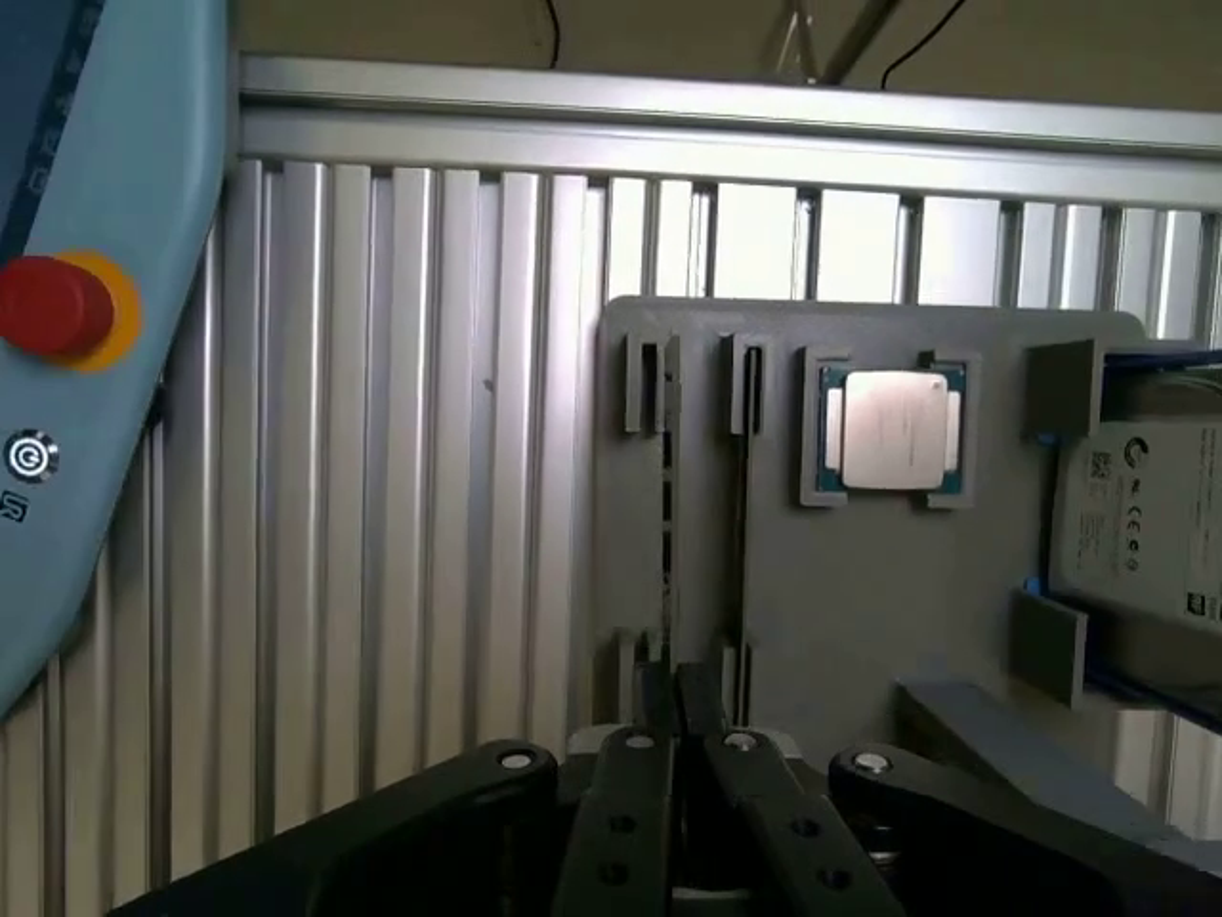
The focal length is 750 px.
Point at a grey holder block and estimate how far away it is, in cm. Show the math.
Location: (1045, 629)
Edges: (1045, 693), (1050, 601)
Size in the image = sqrt((1050 - 1045)^2 + (693 - 601)^2) = 92 px
Real size ≈ 3.3 cm
Distance from the camera = focal length * real size / size in the image = 750 * 3.3 / 92 = 26.9 cm
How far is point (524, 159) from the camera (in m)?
0.279
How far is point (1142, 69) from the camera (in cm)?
111.4
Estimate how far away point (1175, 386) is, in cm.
22.6
